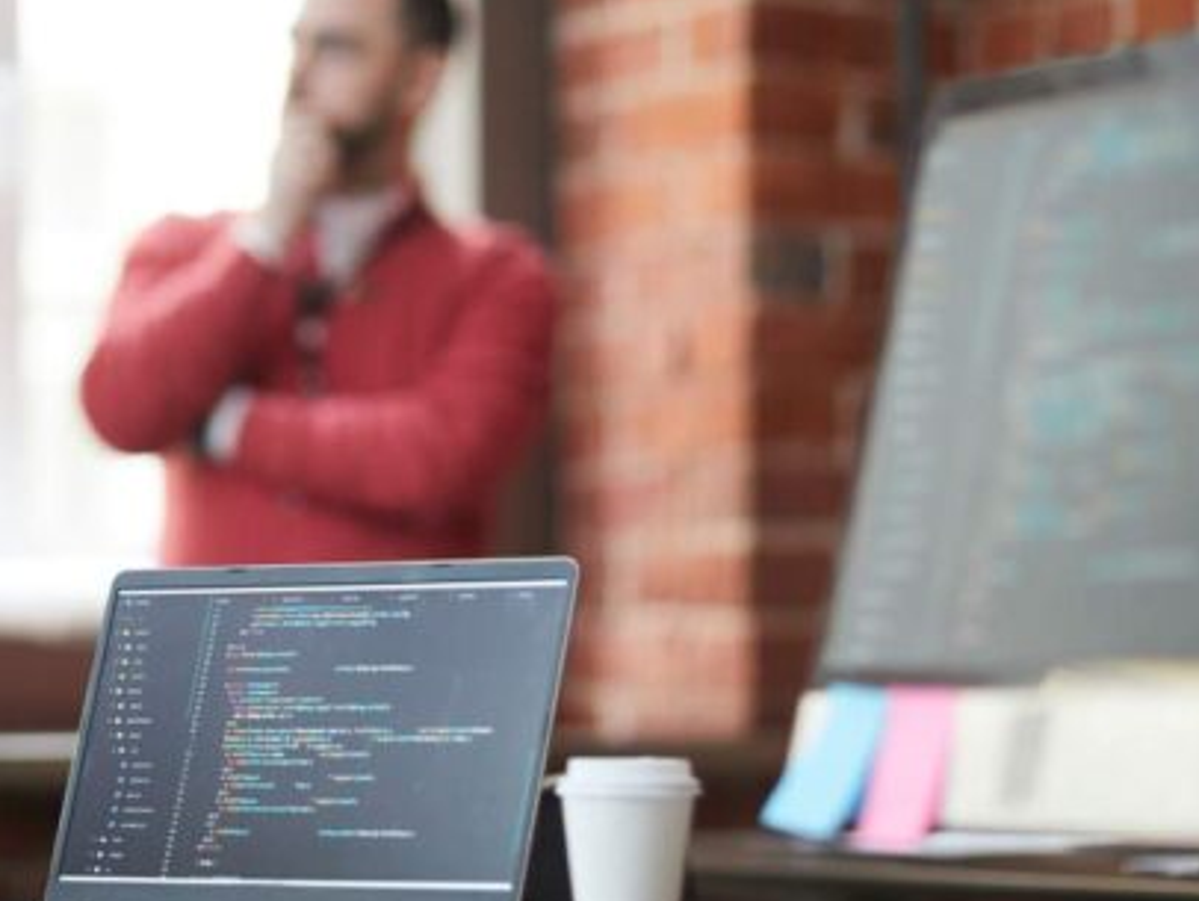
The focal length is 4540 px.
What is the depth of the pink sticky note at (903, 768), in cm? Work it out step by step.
Endpoints: (932, 688), (888, 850)
True size ~ 12.9 cm
Size in pixels = sqrt((932 - 888)**2 + (850 - 688)**2) = 168 px
Depth = focal length * true size / size in pixels = 4540 * 12.9 / 168 = 348.6 cm
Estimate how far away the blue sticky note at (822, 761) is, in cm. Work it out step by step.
Endpoints: (856, 684), (799, 839)
True size ~ 13.1 cm
Size in pixels = sqrt((856 - 799)**2 + (839 - 684)**2) = 165 px
Depth = focal length * true size / size in pixels = 4540 * 13.1 / 165 = 360.4 cm
